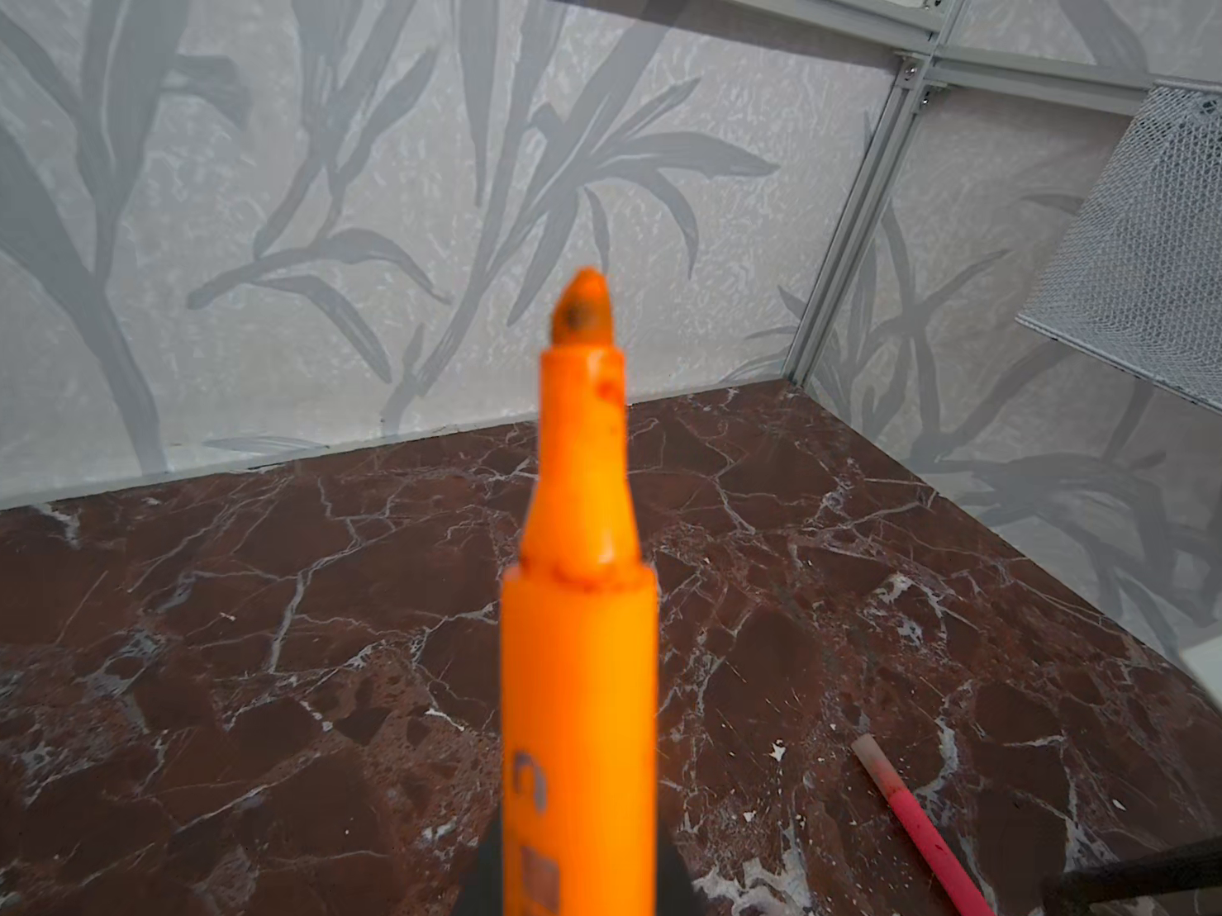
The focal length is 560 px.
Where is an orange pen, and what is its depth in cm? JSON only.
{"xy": [581, 583], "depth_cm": 4.7}
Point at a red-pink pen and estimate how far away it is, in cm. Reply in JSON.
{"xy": [961, 889], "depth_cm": 31.6}
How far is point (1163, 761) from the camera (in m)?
0.416
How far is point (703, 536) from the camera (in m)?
0.523
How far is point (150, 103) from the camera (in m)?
0.369
